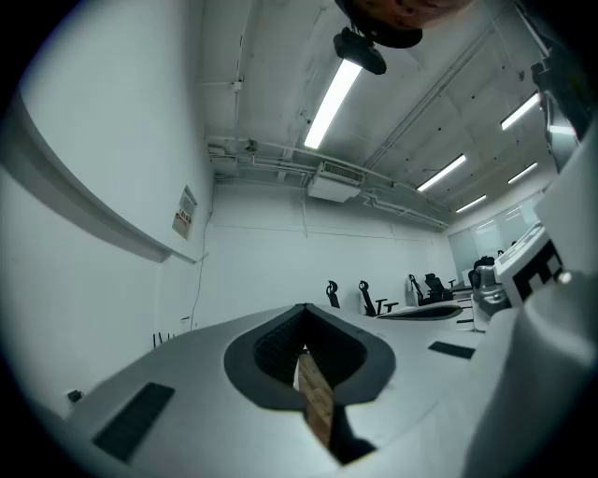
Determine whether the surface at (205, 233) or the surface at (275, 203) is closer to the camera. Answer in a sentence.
The nearer to the camera, of the surface at (205, 233) and the surface at (275, 203), is the surface at (205, 233).
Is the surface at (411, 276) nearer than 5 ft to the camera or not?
no
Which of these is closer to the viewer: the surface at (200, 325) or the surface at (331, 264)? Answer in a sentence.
In this photo, of the surface at (200, 325) and the surface at (331, 264), the one closer to the camera is the surface at (200, 325).
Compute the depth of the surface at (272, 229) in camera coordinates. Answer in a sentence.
Measured from the camera, the surface at (272, 229) is 7.3 ft away.
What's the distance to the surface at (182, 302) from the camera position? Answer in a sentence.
The camera is separated from the surface at (182, 302) by 4.2 ft.
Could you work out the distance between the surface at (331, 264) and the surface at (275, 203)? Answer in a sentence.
The distance separating the surface at (331, 264) and the surface at (275, 203) is roughly 4.7 ft.
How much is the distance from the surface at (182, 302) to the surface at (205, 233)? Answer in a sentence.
Taking depth into account, the surface at (182, 302) and the surface at (205, 233) are 3.4 ft apart.
